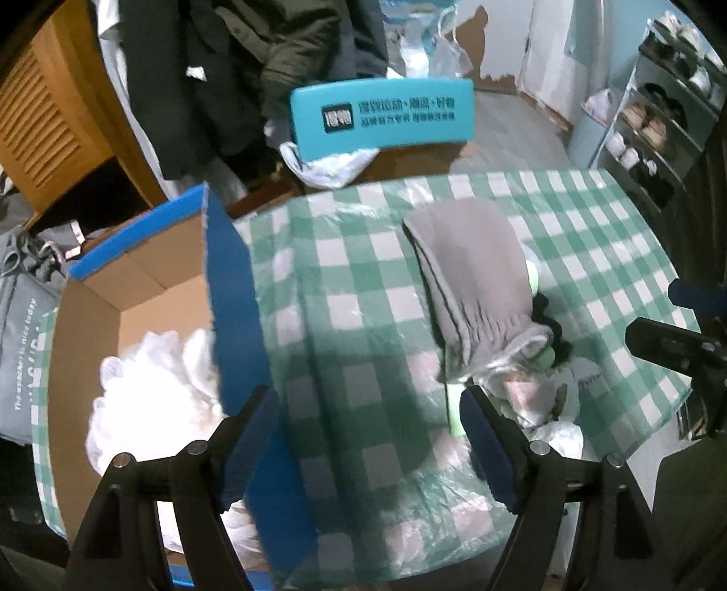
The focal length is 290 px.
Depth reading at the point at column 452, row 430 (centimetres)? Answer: 21.6 centimetres
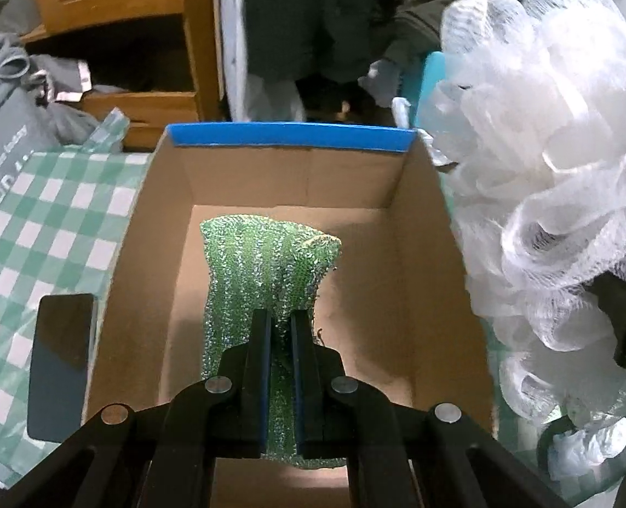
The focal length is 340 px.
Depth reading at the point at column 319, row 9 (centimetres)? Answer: 44.7 centimetres
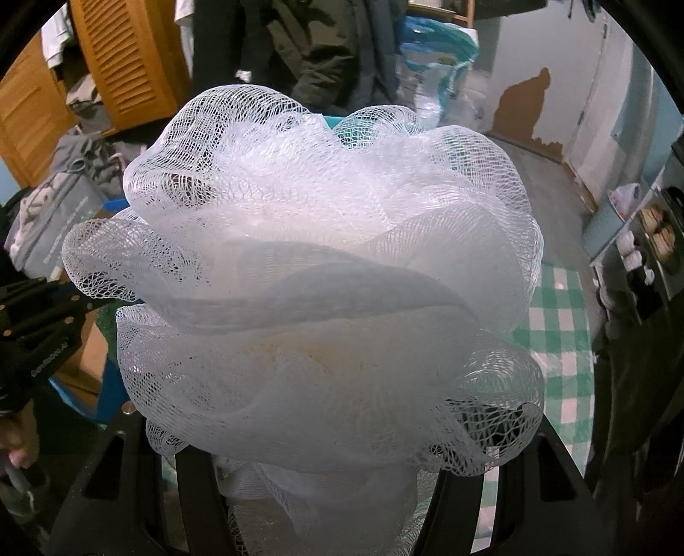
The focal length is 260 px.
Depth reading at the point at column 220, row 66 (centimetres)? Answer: 40.5 centimetres
